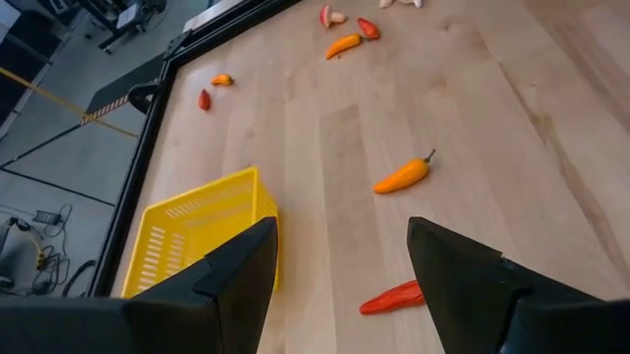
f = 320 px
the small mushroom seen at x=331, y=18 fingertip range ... 0.417 meters
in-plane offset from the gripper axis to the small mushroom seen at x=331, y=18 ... right by 0.008 meters / up by 0.117 meters
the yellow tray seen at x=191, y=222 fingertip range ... 0.294 meters
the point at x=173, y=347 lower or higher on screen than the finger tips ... lower
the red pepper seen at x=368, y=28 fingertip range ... 0.357 meters
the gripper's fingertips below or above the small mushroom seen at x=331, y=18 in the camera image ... below
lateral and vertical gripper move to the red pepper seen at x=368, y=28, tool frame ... right by 0.052 meters / up by 0.099 meters
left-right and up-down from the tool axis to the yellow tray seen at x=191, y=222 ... left by 0.153 meters / down by 0.113 meters
